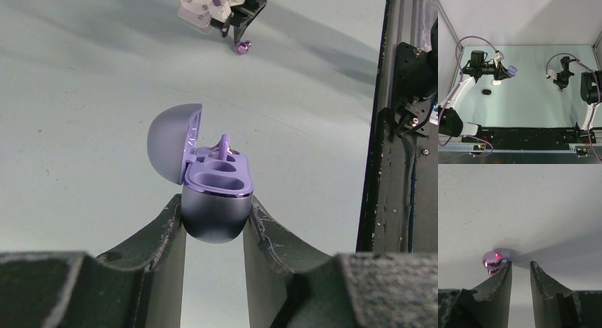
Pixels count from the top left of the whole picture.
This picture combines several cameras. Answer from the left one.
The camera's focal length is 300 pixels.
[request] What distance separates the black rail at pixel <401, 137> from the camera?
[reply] 19.3 inches
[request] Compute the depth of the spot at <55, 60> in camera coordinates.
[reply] 16.5 inches
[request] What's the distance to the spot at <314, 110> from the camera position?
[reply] 18.9 inches
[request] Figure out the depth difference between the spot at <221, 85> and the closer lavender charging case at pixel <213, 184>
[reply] 13.6 inches
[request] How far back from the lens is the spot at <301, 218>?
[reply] 16.1 inches
